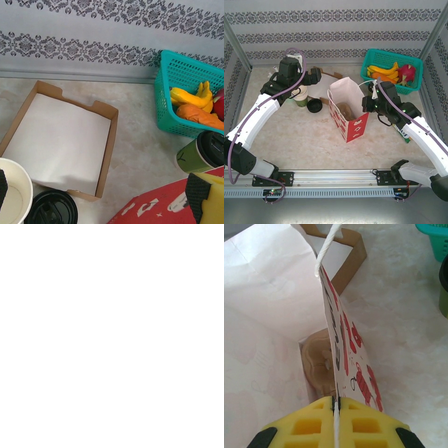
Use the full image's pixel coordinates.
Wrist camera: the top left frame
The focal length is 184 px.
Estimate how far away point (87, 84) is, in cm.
53.8
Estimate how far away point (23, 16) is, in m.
0.39
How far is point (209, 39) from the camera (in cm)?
55.7
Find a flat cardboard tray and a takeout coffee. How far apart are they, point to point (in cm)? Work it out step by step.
Flat cardboard tray: pixel (61, 139), depth ≈ 41.3 cm
Takeout coffee: pixel (206, 152), depth ≈ 38.2 cm
Gap across the image ≈ 31.1 cm
Depth gap = 41.3 - 38.2 = 3.1 cm
Distance = √(gap across the image² + depth gap²) = √(31.1² + 3.1²) = 31.3 cm
